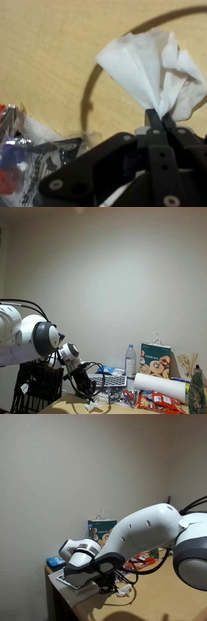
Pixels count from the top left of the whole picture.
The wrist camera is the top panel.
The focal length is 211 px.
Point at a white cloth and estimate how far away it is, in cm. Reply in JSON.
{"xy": [148, 66], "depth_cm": 15.4}
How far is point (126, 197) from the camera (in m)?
0.082
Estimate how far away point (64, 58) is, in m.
0.251
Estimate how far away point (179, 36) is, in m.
0.176
